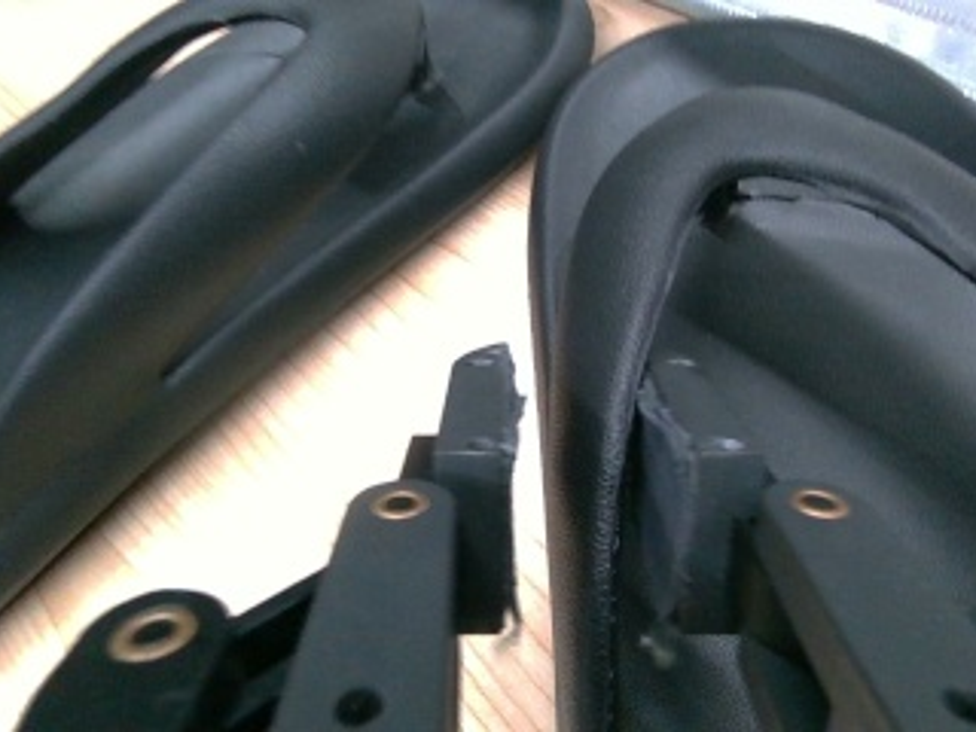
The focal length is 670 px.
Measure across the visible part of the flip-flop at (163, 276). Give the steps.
Real span ≈ 8.5 cm
Endpoints: (27, 119), (251, 377)
Span in pixels = √((251 − 27)² + (377 − 119)²) = 342 px
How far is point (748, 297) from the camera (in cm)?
15.5
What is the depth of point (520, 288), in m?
0.176
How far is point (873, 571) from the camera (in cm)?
6.0
